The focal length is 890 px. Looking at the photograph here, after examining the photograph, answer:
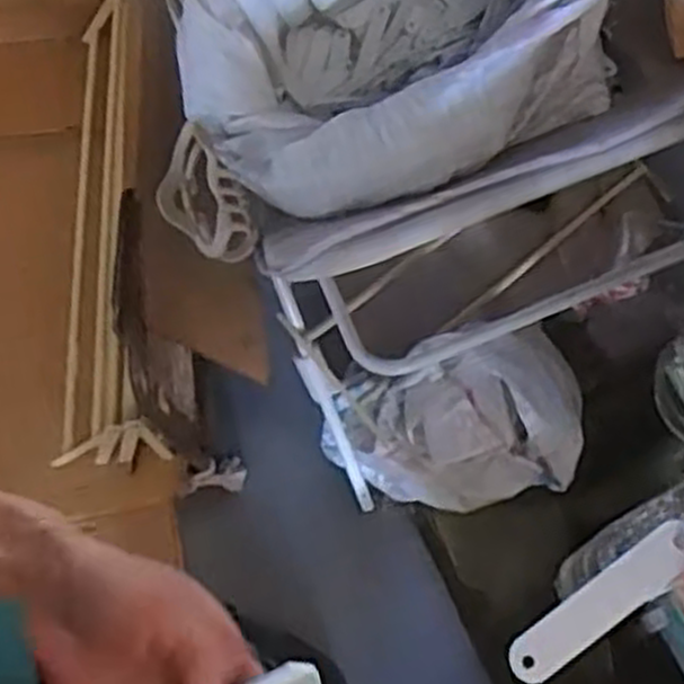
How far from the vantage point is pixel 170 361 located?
3.838 feet

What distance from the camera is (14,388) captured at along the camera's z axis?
63.16 inches

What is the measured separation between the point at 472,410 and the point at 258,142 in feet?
1.749

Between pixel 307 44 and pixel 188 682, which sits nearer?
pixel 188 682

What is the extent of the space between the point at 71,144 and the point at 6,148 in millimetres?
112

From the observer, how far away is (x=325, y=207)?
0.676 meters

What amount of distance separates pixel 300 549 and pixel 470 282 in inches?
18.75

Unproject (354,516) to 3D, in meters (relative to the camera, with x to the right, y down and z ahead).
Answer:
(0.024, 0.254, 1.394)

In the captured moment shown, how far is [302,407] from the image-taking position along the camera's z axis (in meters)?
1.380

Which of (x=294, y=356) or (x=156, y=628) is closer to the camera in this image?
(x=156, y=628)

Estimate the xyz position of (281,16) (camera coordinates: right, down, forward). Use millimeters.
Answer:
(-50, -272, 722)

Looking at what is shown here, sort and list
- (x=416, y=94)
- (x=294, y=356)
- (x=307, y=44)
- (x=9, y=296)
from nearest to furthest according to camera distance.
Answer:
(x=416, y=94), (x=307, y=44), (x=294, y=356), (x=9, y=296)

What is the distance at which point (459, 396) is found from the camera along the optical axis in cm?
112.4

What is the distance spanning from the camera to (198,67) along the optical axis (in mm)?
717

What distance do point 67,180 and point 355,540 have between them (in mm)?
740

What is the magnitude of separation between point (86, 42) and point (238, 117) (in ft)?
2.999

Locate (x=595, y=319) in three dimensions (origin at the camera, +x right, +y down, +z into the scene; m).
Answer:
(0.423, -0.039, 1.461)

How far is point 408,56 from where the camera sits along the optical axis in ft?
2.544

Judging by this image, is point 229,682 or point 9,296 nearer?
point 229,682

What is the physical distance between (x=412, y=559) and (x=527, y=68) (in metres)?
0.864

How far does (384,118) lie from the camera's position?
63.3 centimetres

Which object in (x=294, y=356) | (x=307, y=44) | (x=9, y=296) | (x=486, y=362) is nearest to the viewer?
(x=307, y=44)

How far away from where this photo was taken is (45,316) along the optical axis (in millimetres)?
1599
